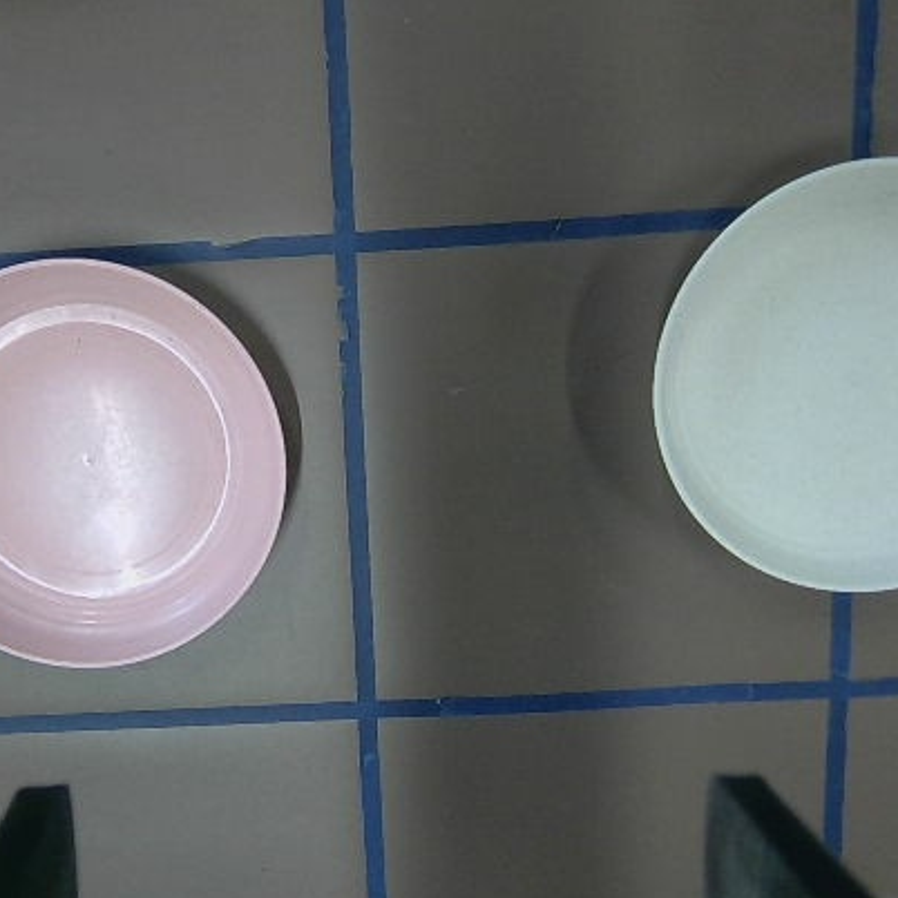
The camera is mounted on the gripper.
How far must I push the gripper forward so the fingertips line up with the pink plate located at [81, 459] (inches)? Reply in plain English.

The gripper's remaining advance to be level with the pink plate located at [81, 459] is 14.3 inches.

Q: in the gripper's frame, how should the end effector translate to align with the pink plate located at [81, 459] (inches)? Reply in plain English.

To point right at the pink plate located at [81, 459], I need to shift 5.0 inches to the left and 0.1 inches up.

